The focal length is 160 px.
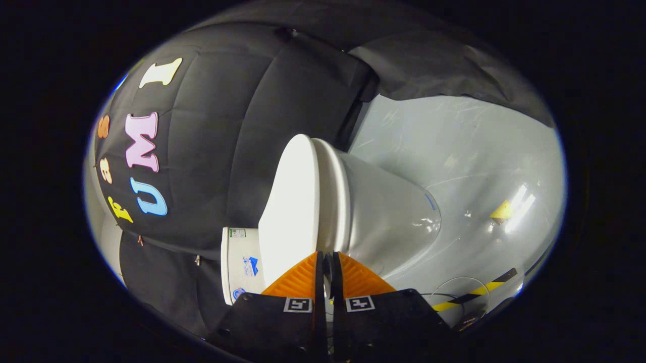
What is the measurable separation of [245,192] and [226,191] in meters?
0.12

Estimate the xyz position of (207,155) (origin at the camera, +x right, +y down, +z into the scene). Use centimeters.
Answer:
(-62.3, -16.8, 65.7)

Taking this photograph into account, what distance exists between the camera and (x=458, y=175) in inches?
13.25

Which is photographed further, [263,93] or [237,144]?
[237,144]

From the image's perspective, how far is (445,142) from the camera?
38.1cm

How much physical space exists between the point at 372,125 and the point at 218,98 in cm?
74.6

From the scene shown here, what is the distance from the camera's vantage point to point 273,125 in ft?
2.43

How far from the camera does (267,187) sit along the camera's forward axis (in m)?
0.97

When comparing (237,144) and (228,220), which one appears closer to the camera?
(237,144)

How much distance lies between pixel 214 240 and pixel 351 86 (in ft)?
5.25

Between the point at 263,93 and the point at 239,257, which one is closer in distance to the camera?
the point at 239,257

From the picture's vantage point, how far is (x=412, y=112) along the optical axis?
19.83 inches

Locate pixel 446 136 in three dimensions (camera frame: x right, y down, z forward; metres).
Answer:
(0.364, -0.165, 0.378)

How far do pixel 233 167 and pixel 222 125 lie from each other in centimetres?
27.5

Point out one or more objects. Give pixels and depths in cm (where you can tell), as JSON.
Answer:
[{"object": "black cloth wall", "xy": [227, 126], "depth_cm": 62.5}, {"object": "seat", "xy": [330, 191]}, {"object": "cistern", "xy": [241, 264], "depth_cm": 43.1}, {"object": "toilet lid", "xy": [292, 201]}, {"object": "small yellow scrap", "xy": [502, 210]}, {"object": "pale grey floor", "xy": [454, 151], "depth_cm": 35.2}]

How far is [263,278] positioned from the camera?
0.41 m

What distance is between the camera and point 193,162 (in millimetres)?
627

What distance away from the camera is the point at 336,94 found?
77.5cm
